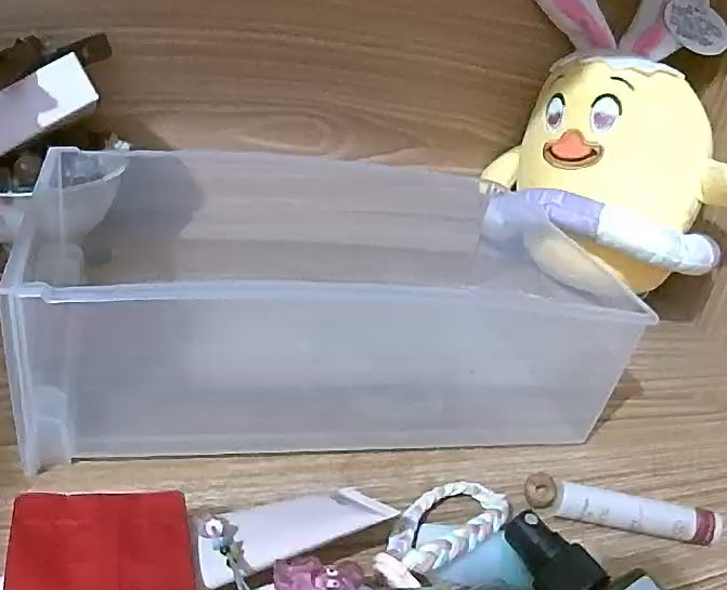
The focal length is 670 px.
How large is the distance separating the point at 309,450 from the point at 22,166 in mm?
221

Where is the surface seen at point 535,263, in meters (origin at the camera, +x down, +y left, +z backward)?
(-0.020, -0.097, -0.366)

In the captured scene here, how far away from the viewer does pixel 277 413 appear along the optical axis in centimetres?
24.3

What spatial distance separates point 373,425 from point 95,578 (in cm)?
13.1

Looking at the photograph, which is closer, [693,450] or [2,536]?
[2,536]

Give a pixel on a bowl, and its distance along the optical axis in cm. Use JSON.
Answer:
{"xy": [39, 193], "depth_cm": 25.4}

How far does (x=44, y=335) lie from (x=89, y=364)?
0.063ft

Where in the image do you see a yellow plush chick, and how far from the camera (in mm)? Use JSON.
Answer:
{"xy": [624, 177], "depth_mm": 409}

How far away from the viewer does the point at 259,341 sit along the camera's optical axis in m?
0.22

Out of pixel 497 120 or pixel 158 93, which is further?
pixel 497 120

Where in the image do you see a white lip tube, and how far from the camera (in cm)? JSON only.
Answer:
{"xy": [630, 509], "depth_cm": 25.3}

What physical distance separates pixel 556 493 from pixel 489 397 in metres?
0.05

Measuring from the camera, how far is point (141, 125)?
43.1 cm

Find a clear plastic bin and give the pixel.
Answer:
(321,382)

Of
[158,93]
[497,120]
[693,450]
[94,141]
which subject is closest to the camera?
[693,450]

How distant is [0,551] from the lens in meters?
0.18

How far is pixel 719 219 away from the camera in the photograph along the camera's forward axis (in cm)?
46.4

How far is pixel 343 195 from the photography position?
1.236 ft

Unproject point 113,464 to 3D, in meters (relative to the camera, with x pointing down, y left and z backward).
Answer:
(0.062, 0.093, -0.230)

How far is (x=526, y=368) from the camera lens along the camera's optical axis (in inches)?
10.53

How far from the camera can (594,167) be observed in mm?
420
